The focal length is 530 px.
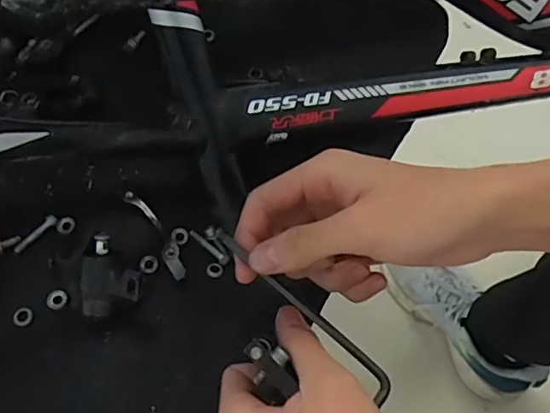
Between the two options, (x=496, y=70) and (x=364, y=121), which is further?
(x=496, y=70)

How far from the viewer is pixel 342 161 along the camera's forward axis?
271mm

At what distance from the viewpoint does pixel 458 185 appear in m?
0.25

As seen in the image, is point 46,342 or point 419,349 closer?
point 46,342

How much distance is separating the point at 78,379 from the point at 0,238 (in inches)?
4.46

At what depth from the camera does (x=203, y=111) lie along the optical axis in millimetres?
336

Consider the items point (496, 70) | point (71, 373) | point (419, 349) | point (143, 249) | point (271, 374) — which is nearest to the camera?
point (271, 374)

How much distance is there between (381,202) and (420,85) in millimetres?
188

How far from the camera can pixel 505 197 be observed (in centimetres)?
25.0

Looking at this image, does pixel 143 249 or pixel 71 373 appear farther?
pixel 143 249

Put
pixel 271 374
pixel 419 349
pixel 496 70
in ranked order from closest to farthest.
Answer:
pixel 271 374
pixel 496 70
pixel 419 349

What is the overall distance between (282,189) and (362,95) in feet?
0.44

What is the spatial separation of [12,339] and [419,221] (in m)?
0.26

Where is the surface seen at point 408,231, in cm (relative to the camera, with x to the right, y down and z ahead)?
(6.1, 1.1, 24.3)

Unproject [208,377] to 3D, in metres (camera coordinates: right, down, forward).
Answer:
(-0.041, 0.106, 0.330)

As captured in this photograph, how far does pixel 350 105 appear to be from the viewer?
37.5 centimetres

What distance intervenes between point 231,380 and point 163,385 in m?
0.06

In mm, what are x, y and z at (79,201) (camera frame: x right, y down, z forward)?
(-136, -4, 375)

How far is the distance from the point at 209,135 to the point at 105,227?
0.316 feet

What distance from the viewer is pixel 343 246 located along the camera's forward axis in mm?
248

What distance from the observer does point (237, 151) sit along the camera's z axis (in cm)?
34.7

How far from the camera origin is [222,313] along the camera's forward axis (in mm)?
351

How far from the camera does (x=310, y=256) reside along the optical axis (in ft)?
0.84
